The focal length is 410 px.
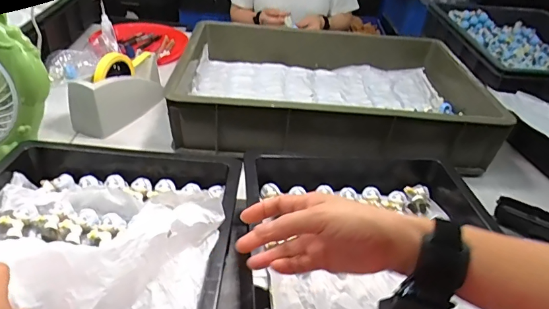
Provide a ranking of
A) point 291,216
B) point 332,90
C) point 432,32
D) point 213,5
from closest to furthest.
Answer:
point 291,216
point 332,90
point 432,32
point 213,5

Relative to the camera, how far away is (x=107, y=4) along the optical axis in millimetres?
2061

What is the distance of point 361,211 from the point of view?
1.072 ft

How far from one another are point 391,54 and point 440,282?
62.0cm

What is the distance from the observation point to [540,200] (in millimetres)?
586

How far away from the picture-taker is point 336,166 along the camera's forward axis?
0.62 m

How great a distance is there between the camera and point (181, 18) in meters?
2.05

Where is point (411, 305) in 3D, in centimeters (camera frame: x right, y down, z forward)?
(10.6, 11.7, 31.8)

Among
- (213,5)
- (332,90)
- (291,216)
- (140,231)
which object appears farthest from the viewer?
(213,5)

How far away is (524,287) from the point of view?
293 millimetres

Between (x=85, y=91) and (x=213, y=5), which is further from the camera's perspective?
(x=213, y=5)

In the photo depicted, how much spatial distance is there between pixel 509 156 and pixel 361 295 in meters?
0.39

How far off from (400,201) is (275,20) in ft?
2.34

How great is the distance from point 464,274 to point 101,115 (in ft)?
2.04

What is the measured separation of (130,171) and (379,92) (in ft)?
1.73

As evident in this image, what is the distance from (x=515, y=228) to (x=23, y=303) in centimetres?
60.6

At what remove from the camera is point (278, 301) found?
1.512 ft

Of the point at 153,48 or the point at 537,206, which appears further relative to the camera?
the point at 153,48

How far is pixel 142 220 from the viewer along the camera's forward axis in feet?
1.34

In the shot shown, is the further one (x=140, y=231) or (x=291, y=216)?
(x=140, y=231)

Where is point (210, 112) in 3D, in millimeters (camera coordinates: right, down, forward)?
(-103, -68, 662)

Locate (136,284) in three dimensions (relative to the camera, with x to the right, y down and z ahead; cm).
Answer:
(-13.1, 12.4, 39.0)

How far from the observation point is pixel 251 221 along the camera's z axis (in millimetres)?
401
